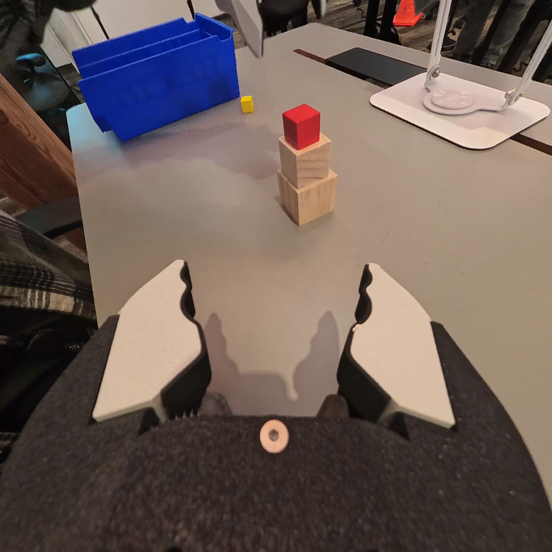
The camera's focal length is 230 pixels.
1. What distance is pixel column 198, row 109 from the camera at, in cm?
48.1 centimeters
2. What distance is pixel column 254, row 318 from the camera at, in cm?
23.2 centimeters
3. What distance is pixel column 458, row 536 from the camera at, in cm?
3.8 centimeters
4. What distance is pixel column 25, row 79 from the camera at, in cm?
174.0 centimeters
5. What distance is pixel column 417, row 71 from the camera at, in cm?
46.6 centimeters
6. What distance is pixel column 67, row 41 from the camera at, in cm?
312.7 centimeters
